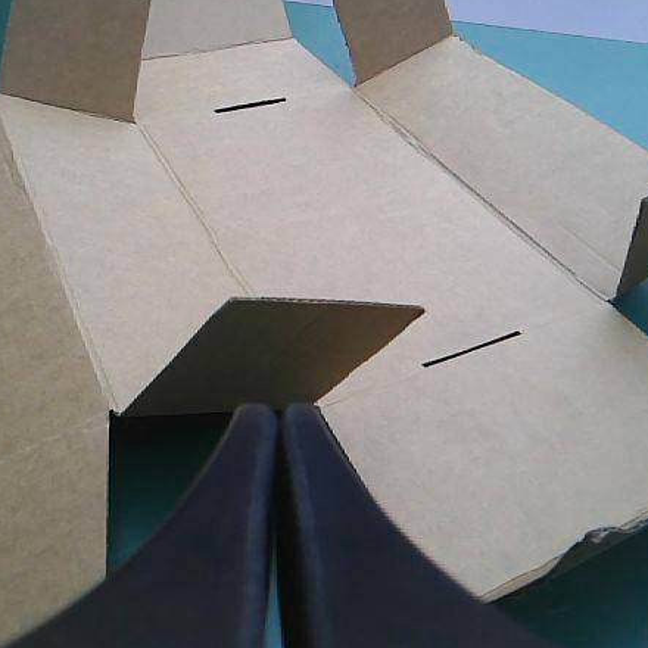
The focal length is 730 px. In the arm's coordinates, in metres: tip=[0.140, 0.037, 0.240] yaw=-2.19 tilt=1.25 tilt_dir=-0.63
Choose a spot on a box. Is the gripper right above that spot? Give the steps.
Box: pixel (284, 196)
Spot straight below the gripper: below the picture
Error right in the picture ≈ 0.016 m
Error up in the picture ≈ 0.310 m
Picture right, in the arm's axes = (cos(yaw), sin(yaw)) = (cos(-2.19), sin(-2.19)) = (-0.580, -0.814)
Picture up, in the arm's axes = (-sin(yaw), cos(yaw)) = (0.814, -0.580)
Move = error right × picture right + error up × picture up = 0.016 × (-0.580, -0.814) + 0.310 × (0.814, -0.580) = (0.243, -0.193) m
New position = tip + move = (0.140, 0.037) + (0.243, -0.193) = (0.383, -0.156) m
Length of the move = √(0.243² + (-0.193)²) = 0.310 m
Lined up (within 0.02 m)? 0.310 ≥ 0.02, so no
